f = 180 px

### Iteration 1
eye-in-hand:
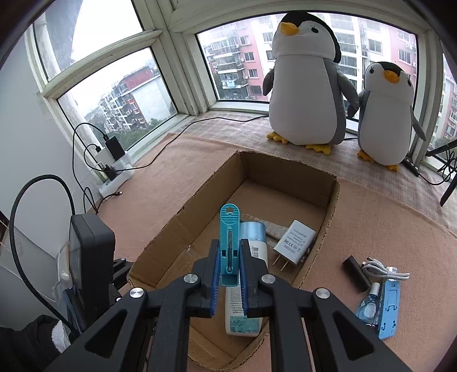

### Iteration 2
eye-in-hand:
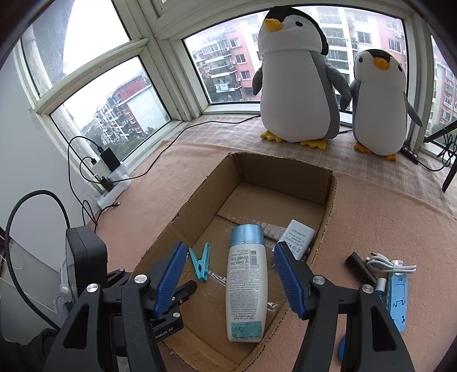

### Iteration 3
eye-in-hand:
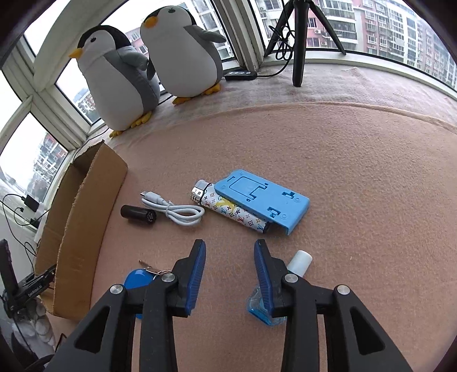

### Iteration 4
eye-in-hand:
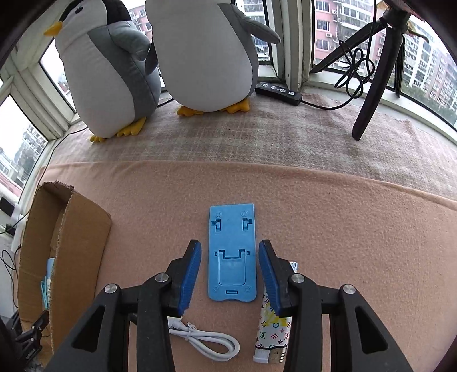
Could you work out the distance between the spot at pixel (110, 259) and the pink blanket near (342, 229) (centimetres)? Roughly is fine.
23 centimetres

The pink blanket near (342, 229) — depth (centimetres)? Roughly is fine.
13 centimetres

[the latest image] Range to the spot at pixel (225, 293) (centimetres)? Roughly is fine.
12 centimetres

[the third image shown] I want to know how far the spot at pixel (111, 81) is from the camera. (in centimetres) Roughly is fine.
25 centimetres

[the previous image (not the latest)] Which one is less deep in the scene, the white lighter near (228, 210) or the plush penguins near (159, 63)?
the white lighter

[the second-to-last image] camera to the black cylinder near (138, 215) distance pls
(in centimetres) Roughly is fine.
18 centimetres

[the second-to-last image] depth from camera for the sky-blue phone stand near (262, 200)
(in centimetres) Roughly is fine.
14 centimetres

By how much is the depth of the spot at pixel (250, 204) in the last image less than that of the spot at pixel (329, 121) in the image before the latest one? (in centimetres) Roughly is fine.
3 centimetres

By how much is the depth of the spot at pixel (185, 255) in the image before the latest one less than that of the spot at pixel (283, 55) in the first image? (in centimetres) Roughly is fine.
9 centimetres

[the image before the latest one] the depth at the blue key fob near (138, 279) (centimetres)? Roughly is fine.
14 centimetres

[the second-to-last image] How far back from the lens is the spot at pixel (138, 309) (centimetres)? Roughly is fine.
6 centimetres

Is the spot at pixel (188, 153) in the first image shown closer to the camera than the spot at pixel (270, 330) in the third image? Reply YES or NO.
NO

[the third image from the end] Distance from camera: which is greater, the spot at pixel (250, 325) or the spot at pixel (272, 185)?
the spot at pixel (272, 185)

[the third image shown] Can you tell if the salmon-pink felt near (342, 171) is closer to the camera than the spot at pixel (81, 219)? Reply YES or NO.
YES

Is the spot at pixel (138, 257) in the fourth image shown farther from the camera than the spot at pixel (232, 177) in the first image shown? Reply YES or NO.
NO

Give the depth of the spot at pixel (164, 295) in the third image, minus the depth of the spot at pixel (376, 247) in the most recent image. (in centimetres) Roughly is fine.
-5 centimetres

